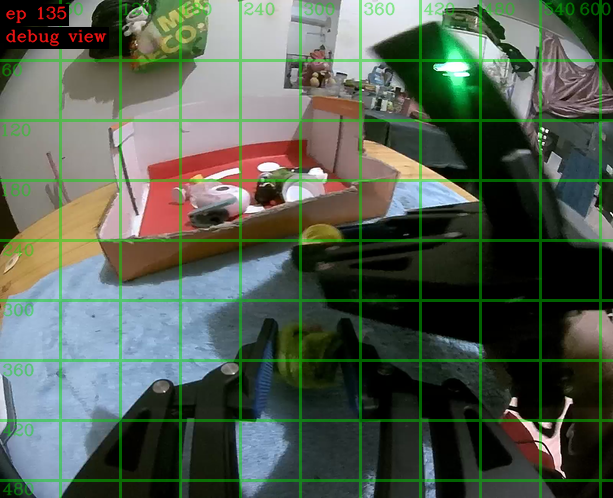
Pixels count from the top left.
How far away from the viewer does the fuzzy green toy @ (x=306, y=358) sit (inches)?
3.7

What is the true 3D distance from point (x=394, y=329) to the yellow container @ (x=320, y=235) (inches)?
3.3

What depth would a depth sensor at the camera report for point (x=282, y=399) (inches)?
4.3

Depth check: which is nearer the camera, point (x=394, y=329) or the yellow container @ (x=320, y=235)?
point (x=394, y=329)

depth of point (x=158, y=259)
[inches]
5.8

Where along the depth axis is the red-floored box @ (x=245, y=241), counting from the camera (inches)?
6.9

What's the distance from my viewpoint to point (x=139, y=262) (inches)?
5.6

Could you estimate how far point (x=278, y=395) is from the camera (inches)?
4.3

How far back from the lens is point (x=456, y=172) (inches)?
45.3

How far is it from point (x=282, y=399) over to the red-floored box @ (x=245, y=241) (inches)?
4.6

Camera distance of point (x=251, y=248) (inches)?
7.5

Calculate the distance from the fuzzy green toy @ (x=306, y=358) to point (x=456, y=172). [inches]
60.3

